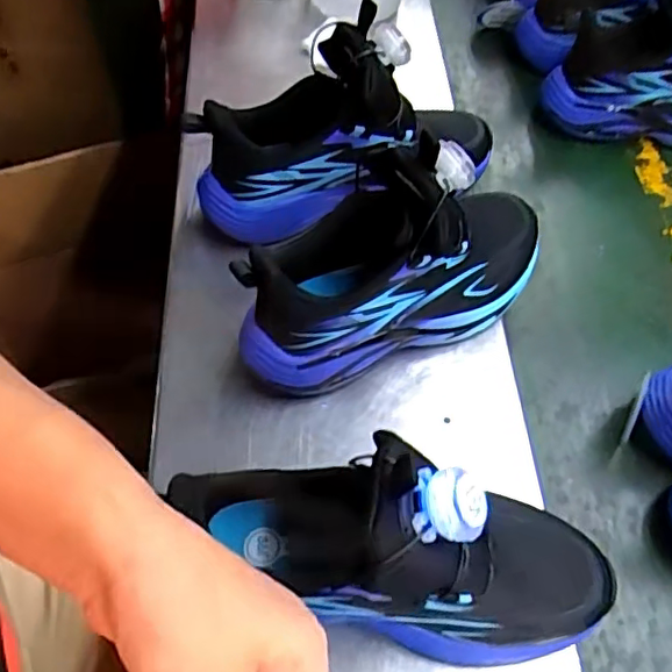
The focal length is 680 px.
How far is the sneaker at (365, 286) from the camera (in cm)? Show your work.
Edges: (266, 385), (517, 196)
Real span across the line of sight ~ 20.0 cm
Apparent span = sqrt((517 - 266)**2 + (385 - 196)**2) = 314 px
Distance = focal length * real span / apparent span = 680 * 20.0 / 314 = 43.3 cm
